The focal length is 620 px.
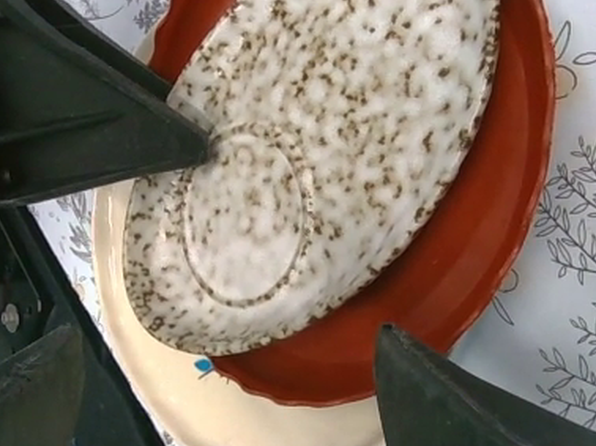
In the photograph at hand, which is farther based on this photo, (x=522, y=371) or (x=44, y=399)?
(x=522, y=371)

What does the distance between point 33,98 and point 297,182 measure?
95mm

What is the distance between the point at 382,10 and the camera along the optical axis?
192mm

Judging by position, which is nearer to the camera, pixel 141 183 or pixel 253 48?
pixel 253 48

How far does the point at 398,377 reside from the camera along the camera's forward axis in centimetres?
12.8

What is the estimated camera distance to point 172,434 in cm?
27.0

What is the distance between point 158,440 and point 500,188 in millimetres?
221

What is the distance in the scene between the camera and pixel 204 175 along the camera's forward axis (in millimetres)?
242

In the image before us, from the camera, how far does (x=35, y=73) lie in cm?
20.6

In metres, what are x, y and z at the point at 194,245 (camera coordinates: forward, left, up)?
(0.244, 0.041, -0.009)

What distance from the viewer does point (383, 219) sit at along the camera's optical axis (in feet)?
0.620

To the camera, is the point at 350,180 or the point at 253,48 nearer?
the point at 350,180

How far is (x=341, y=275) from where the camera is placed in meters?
0.196

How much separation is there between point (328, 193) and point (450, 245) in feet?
0.144

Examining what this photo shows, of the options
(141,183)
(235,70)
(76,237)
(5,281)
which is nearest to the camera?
(235,70)

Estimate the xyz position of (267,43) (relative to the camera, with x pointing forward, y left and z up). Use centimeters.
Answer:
(22.2, 1.1, 6.3)

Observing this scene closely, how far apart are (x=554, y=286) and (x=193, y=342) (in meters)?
0.124

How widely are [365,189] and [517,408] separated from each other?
107 mm

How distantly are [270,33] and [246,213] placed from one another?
0.208 ft

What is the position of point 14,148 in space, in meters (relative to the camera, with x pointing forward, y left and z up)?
(0.212, 0.100, 0.026)

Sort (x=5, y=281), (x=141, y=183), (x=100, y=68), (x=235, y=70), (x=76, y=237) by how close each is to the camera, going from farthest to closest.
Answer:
(x=5, y=281)
(x=76, y=237)
(x=141, y=183)
(x=235, y=70)
(x=100, y=68)

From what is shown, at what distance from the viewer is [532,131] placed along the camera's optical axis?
0.523 ft

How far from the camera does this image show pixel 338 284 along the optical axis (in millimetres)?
196
